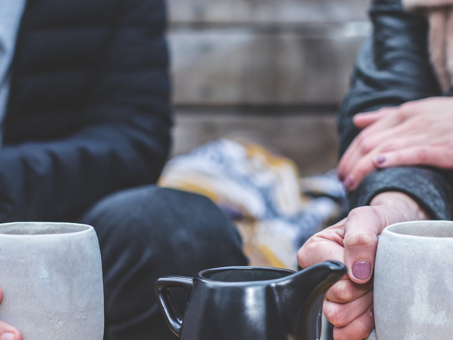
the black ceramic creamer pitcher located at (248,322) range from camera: 26 in
